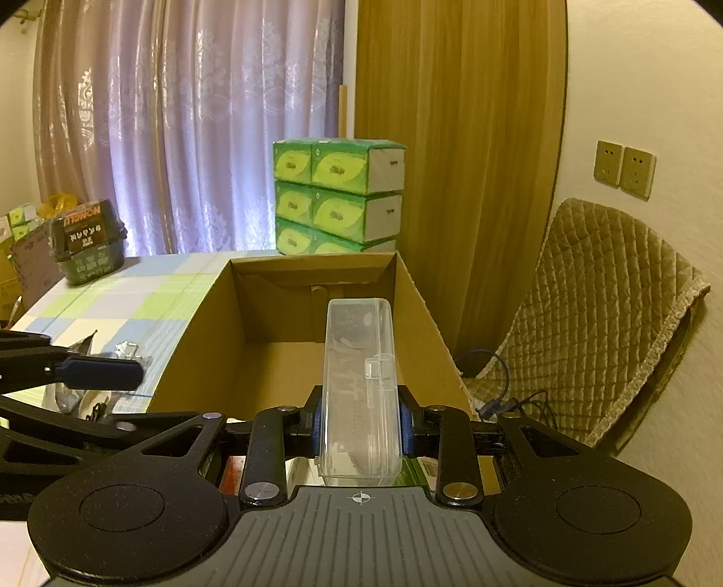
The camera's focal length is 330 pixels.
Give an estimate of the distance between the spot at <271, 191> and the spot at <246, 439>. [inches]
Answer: 60.9 inches
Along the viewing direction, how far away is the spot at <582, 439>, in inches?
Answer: 19.5 inches
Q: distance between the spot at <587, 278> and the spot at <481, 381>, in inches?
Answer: 16.6 inches
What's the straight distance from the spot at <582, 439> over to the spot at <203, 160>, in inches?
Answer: 67.5 inches
